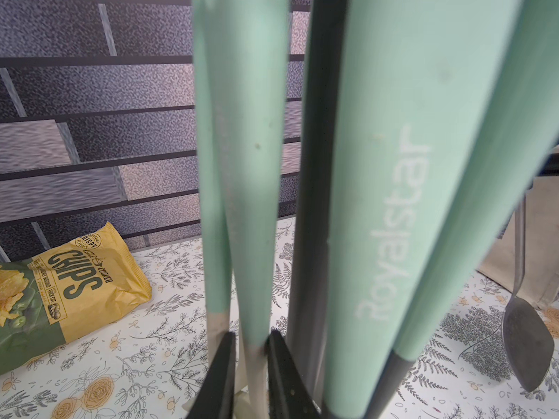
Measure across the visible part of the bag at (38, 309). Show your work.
Actual span ≈ 15.3 cm
Endpoints: (15, 262), (57, 346)
Span in the image = √((57 − 15)² + (346 − 262)²) = 94 px
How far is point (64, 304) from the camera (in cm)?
36.4
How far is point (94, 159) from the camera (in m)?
0.49
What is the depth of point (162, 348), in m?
0.38
